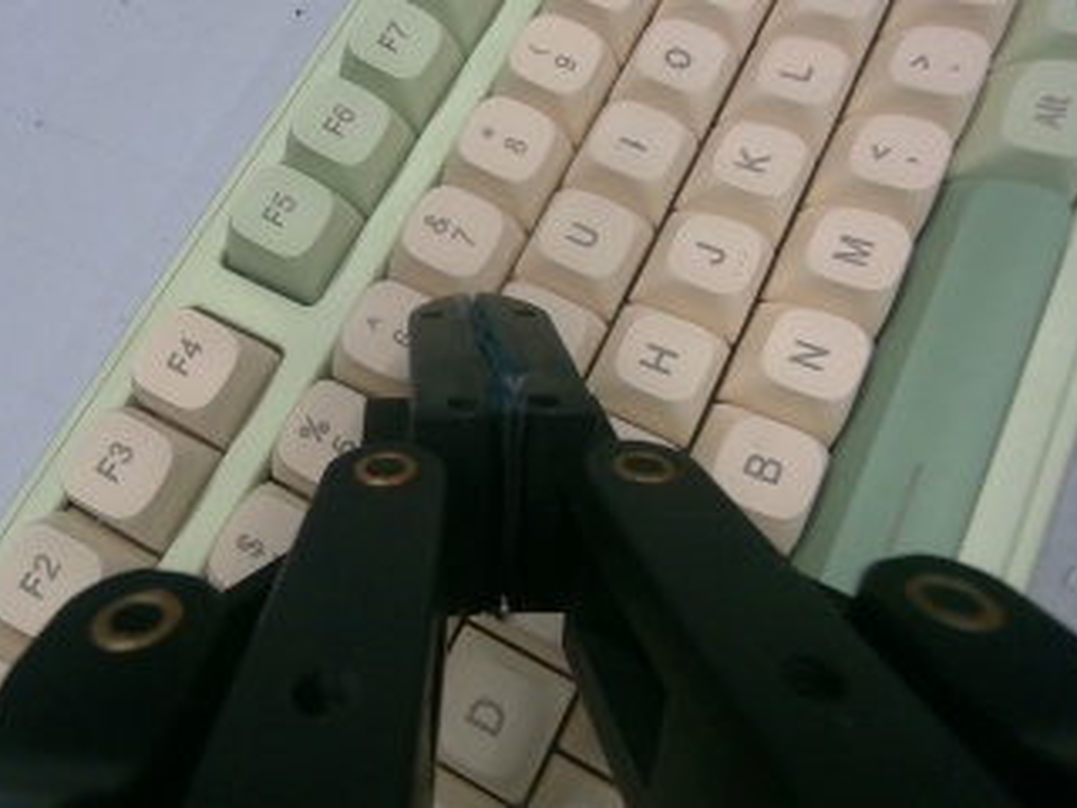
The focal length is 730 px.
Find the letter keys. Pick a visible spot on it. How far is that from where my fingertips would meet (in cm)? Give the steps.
Where the fingertips would meet: pixel (467, 373), depth ~ 10.8 cm
Letter keys: pixel (661, 267), depth ~ 11.4 cm
Forward = object depth - fingertip depth = 11.4 - 10.8 = 0.6 cm
Right of the fingertips ~ 3.1 cm
Down from the fingertips ~ -1.7 cm
Total distance = sqrt(forward**2 + right**2 + down**2) = sqrt(0.6**2 + 3.1**2 + (-1.7)**2) = 3.6 cm
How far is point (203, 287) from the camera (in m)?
0.13
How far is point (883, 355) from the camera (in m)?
0.11
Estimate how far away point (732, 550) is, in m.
0.07
